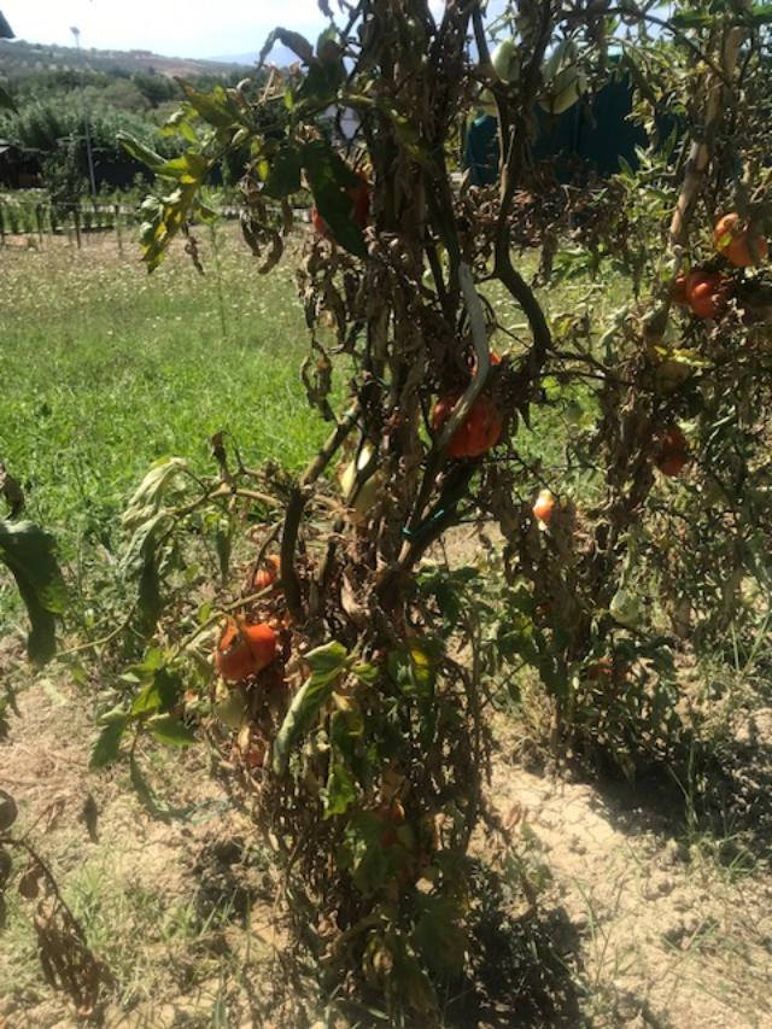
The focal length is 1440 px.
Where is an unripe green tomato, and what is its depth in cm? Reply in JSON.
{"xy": [562, 79], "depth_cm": 152.3}
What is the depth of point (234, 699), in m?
1.61
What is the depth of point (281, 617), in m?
1.64
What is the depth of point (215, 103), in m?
1.33
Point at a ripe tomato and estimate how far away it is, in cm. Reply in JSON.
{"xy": [471, 426], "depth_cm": 149.3}
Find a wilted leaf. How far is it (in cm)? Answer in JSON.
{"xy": [309, 699], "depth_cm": 145.4}
